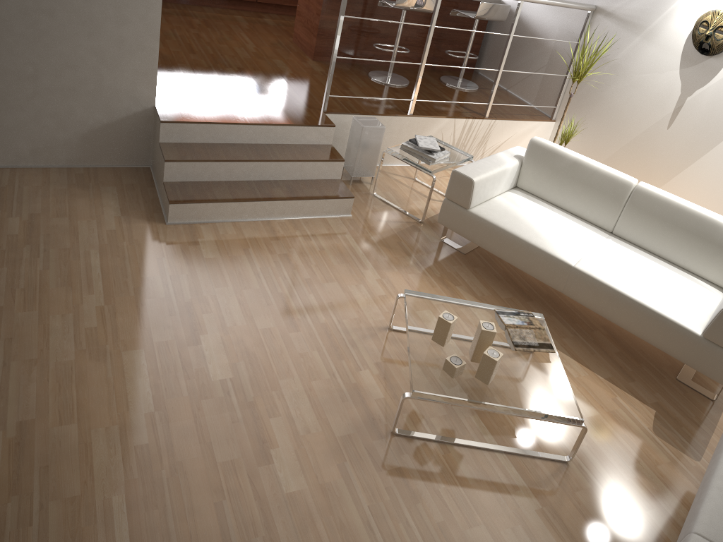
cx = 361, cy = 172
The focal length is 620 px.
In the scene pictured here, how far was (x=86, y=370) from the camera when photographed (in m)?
2.59

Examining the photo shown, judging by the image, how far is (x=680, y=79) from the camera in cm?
451

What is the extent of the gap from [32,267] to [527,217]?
277 cm

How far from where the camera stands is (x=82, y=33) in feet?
12.1

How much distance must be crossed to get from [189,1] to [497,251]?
15.4 ft

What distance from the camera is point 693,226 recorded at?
3588 mm

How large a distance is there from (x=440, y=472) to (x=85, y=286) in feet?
6.18

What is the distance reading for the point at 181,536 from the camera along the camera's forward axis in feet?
6.73

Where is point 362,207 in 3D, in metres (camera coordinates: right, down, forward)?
(0.01, 0.25, 4.35)

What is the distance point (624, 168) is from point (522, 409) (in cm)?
300

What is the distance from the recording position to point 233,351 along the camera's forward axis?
2853 mm

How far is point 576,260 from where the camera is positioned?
137 inches

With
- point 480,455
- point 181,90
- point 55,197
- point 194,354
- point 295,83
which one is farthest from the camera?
point 295,83

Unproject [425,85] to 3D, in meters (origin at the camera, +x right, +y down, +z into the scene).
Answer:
(0.60, -0.82, 5.82)

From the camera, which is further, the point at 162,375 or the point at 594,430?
the point at 594,430

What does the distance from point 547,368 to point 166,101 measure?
2.91m

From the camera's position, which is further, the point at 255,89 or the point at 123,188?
the point at 255,89

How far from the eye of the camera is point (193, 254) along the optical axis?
3.46 m

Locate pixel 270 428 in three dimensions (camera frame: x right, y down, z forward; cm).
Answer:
(-37, 104, 251)

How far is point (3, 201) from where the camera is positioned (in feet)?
11.6

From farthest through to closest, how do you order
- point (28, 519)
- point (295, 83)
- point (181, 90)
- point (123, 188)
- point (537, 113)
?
point (537, 113) > point (295, 83) > point (181, 90) > point (123, 188) > point (28, 519)

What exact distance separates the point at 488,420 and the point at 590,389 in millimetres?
666
